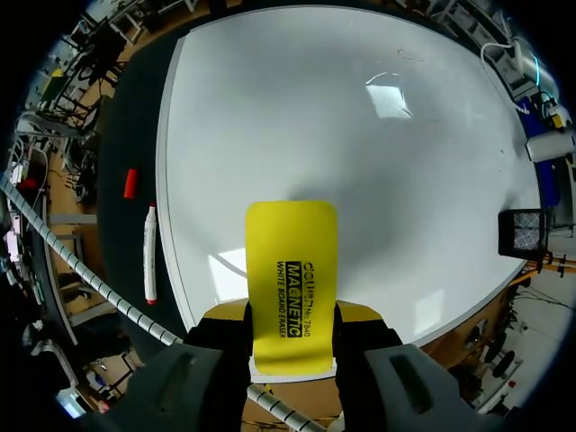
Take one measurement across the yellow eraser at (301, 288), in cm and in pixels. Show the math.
Actual span ≈ 4.4 cm
Endpoints: (247, 288), (337, 288)
Span in pixels = 337 − 247 = 90 px
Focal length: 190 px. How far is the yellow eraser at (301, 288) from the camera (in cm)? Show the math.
Depth = focal length × actual span ÷ span in pixels = 190 × 4.4 ÷ 90 = 9.3 cm
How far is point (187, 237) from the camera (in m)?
0.18
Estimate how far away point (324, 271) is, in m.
0.09
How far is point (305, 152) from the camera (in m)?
0.17
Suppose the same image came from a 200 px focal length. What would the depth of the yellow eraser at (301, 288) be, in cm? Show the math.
Depth = focal length × actual span ÷ span in pixels = 200 × 4.4 ÷ 90 = 9.8 cm
